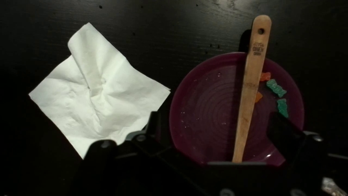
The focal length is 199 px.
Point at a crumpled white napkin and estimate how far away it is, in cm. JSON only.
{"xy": [106, 92], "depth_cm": 29.1}
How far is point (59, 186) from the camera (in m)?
0.33
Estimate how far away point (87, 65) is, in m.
0.28
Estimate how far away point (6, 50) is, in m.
0.30
